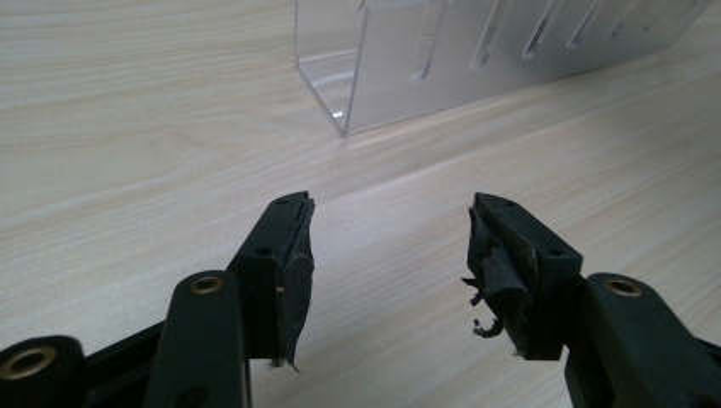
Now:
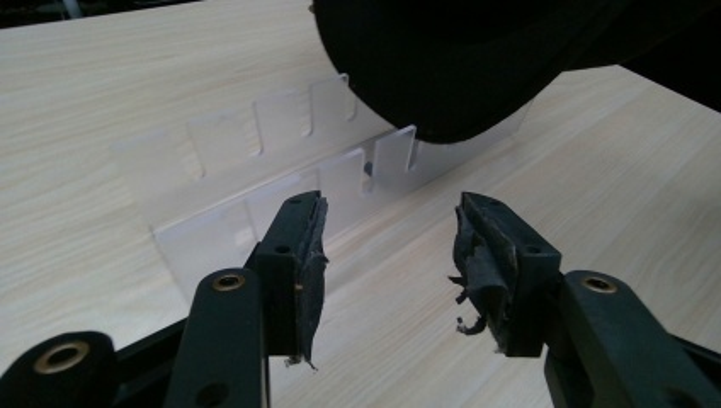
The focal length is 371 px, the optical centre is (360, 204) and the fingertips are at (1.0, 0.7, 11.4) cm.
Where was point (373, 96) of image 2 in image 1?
out of view
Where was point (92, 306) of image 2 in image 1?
[243, 111]
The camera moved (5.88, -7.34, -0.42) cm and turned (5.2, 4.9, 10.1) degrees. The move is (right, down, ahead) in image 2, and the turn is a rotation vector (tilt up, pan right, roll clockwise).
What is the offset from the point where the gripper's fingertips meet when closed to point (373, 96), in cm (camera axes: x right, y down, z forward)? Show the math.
Match in image 1: out of view, so can't triangulate
Estimated depth ≈ 23.6 cm
Right of the camera = (x - centre x) · depth / focal length = (373 - 360) · 23.6 / 371 = 0.8 cm
Down from the camera = (y - centre y) · depth / focal length = (96 - 204) · 23.6 / 371 = -6.9 cm
Offset = (right, down, depth) - fingertips = (0.8, -6.9, 23.6) - (1.0, 0.7, 11.4) = (-0.2, -7.6, 12.2) cm
If I closed now, would that point be between the fingertips? no
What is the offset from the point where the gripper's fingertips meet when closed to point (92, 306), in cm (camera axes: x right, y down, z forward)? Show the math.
Match in image 1: (243, 111)
Lens distortion: small
Corrected for the turn = (243, 111) rotated by (-5.2, -4.9, -10.1) degrees = (197, 168)
Parallax in y = 168 - 306 = -138 px
Pixels from centre = 168 - 204 = -36 px
Depth = (focal length · move down - pixels from centre · move ahead) / parallax = (371 · (-7.34) - (-36) · (-0.42)) / (-138) = (-2723.14 - 15.12) / (-138) = -2738.26 / (-138) = 19.8 cm
Right of the camera ≈ -14.5 cm
Down from the camera ≈ 5.6 cm
Offset = (right, down, depth) - fingertips = (-14.5, 5.6, 19.8) - (1.0, 0.7, 11.4) = (-15.5, 4.9, 8.4) cm
If I closed now, would that point be between the fingertips? no
